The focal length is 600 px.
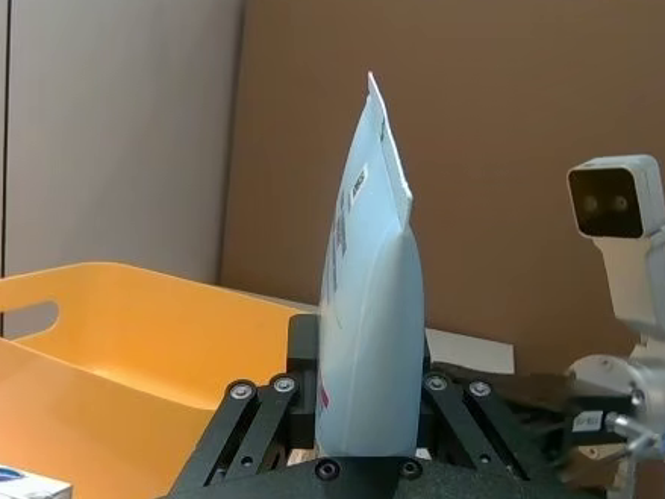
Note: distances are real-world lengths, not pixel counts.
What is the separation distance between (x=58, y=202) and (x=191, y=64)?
30.2cm

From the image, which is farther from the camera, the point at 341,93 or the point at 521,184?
the point at 341,93

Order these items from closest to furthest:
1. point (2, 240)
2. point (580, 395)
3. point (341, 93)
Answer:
point (580, 395), point (2, 240), point (341, 93)

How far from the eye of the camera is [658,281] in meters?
0.326

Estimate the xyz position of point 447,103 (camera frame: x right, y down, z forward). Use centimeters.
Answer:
(16.4, -20.8, 84.2)

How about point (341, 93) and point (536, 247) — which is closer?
point (536, 247)

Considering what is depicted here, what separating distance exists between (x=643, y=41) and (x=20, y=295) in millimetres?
772

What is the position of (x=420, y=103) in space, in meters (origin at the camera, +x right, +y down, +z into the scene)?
(0.127, -0.211, 0.855)

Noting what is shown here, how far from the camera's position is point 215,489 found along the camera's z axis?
12.8 cm

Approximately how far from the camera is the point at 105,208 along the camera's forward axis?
70.6 centimetres

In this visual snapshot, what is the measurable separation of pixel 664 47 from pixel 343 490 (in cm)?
79.9

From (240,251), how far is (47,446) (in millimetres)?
603

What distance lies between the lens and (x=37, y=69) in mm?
565

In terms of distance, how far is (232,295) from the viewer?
56.5 cm

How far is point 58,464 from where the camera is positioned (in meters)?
0.408

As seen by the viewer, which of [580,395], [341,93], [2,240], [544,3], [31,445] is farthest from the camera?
[341,93]

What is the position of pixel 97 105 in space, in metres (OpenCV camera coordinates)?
(-0.263, -0.161, 0.659)

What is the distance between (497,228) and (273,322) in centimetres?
42.4

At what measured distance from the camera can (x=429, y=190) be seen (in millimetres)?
872

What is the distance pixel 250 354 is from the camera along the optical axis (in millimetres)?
567

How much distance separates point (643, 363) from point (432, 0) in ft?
2.094

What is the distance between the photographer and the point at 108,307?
24.20 inches

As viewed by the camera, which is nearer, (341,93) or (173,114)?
(173,114)
